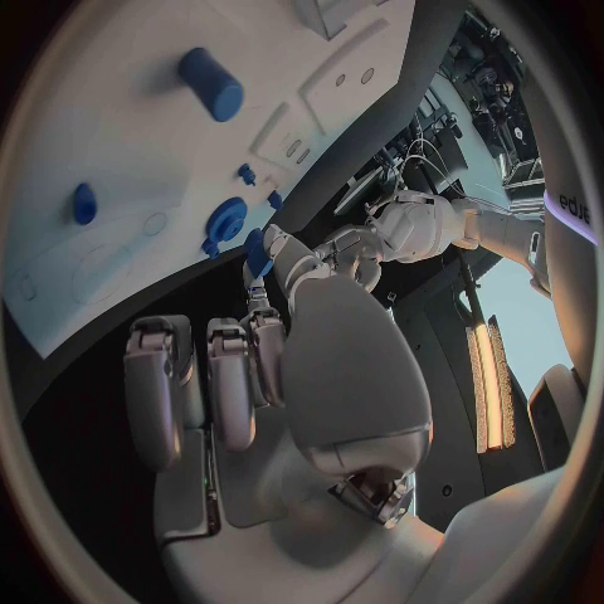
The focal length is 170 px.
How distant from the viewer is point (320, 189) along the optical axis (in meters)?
0.441

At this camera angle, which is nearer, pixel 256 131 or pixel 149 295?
pixel 256 131

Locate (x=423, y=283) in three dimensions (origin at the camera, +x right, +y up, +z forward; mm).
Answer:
(2360, 273, 2659)

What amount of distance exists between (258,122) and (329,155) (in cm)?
21.3

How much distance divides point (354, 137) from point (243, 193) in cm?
25.7

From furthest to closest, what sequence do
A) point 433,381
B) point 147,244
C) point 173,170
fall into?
point 433,381, point 147,244, point 173,170

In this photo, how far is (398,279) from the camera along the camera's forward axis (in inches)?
107.16

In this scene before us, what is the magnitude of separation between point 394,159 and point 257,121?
1.418m

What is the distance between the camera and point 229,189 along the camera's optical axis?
0.548 feet

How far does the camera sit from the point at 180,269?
0.207 metres

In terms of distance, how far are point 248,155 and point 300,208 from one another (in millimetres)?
331

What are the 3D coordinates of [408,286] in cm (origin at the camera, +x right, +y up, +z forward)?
(203.1, 23.0, 271.7)

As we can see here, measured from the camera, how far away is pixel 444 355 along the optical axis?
4.663 ft

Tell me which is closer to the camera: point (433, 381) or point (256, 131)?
point (256, 131)

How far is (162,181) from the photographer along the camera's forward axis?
8.8 centimetres

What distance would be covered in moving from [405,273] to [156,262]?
3334 mm

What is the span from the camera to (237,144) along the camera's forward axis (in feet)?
0.397

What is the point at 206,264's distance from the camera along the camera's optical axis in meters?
0.289

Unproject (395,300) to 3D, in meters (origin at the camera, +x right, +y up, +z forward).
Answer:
(1.784, 0.027, 2.780)

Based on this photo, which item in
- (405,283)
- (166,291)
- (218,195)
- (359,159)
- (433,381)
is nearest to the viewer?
(218,195)

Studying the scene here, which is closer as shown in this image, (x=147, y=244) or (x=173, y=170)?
(x=173, y=170)

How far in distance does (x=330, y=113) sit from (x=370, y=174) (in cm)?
151.5

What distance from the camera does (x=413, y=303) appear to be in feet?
8.160
